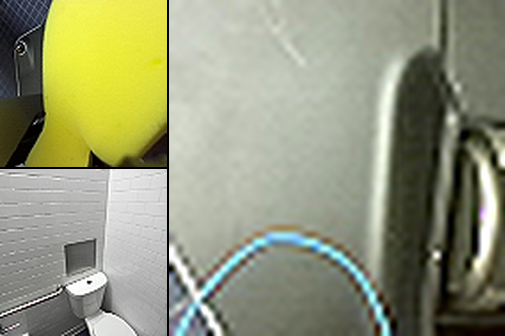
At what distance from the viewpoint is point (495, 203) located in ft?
1.16

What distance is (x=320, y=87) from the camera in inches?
16.06

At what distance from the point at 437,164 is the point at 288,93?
0.11 meters

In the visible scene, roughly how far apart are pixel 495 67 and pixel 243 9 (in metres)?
0.19

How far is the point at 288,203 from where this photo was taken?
0.40m

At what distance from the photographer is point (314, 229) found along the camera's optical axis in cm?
40.0

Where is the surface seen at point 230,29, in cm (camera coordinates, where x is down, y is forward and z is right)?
(-8.8, 39.9, -6.5)

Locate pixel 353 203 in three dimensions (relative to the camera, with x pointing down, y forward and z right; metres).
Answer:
(0.024, 0.406, 0.012)

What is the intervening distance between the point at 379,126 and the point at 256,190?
0.09 m

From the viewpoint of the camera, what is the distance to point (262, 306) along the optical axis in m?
0.39

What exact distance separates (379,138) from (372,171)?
2.3 centimetres

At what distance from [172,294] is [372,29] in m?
0.60

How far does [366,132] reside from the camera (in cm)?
41.2

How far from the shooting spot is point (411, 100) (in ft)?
1.37

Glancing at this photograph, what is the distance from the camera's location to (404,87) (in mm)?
417

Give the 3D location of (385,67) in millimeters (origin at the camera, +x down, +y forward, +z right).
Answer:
(-71, 416, 35)

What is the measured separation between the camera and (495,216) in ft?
1.15
